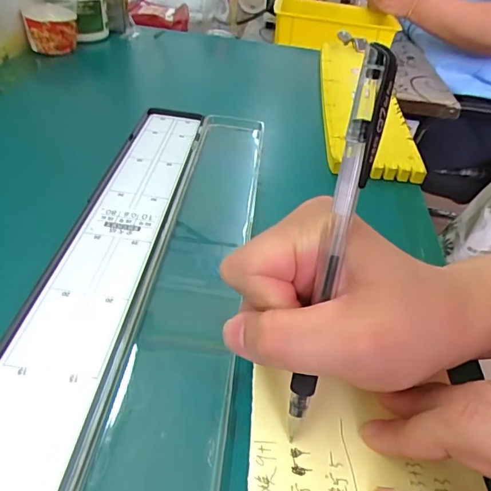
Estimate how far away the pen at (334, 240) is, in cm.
17.7
